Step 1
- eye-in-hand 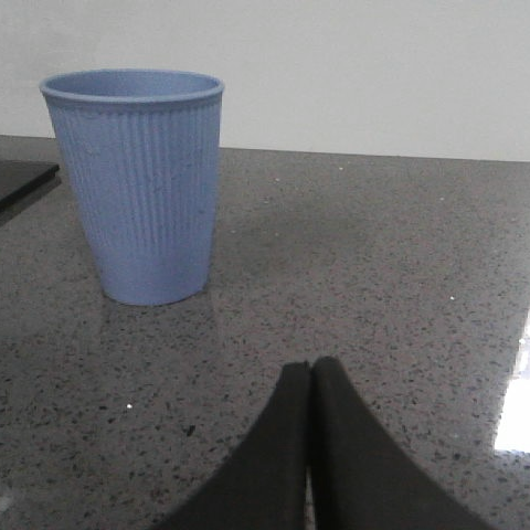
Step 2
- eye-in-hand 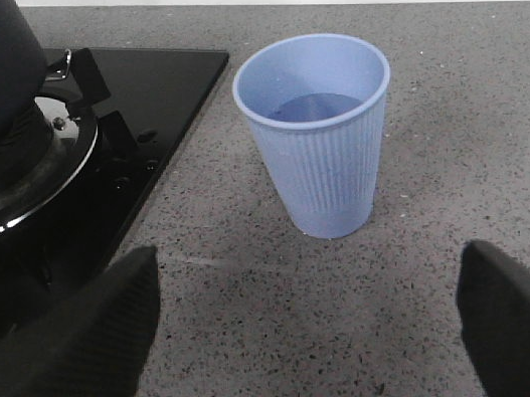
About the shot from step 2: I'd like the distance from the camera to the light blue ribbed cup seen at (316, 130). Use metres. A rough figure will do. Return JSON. {"result_m": 0.23}
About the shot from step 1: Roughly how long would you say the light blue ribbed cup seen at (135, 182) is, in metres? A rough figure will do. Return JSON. {"result_m": 0.12}
